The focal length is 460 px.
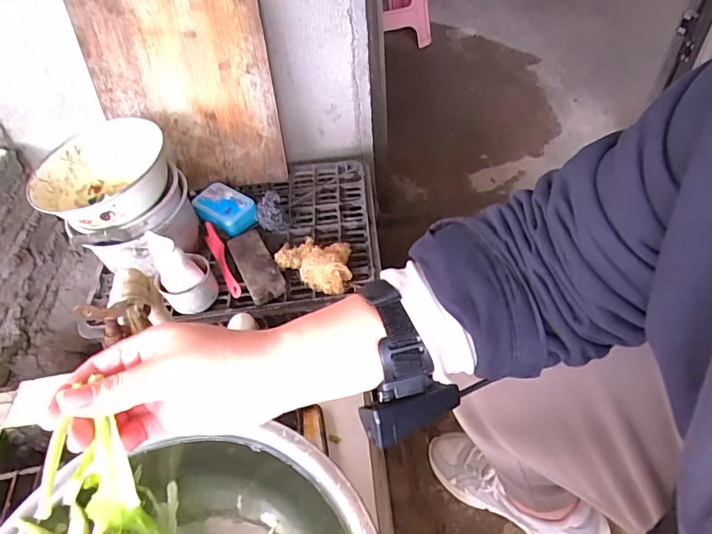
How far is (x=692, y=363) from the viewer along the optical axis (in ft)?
0.750

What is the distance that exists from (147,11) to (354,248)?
50.1 cm

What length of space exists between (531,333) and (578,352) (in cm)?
3.9

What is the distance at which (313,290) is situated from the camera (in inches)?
28.91

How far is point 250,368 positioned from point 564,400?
253 millimetres

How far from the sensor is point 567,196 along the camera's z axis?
0.930 ft

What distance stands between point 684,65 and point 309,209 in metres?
0.974

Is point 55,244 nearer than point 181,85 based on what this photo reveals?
No

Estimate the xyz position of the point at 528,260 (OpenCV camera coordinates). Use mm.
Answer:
(111, -4, 298)

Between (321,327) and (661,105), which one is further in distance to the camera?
(321,327)

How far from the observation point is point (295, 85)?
940 mm

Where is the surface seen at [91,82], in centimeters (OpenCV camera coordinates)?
(-45.0, -31.3, 78.9)

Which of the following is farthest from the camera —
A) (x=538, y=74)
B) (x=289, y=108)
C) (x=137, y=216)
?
(x=538, y=74)

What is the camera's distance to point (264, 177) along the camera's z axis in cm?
91.6

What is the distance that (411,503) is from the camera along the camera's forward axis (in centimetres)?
77.0

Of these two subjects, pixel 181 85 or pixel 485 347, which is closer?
pixel 485 347

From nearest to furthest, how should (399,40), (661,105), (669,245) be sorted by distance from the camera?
(669,245) → (661,105) → (399,40)

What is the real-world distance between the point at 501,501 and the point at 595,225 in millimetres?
538

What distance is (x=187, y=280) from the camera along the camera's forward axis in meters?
0.695

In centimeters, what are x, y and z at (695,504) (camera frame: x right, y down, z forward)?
(13.5, 9.5, 18.5)

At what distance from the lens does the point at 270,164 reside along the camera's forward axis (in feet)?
2.952

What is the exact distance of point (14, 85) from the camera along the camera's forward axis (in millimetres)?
839

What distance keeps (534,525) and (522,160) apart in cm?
103.9
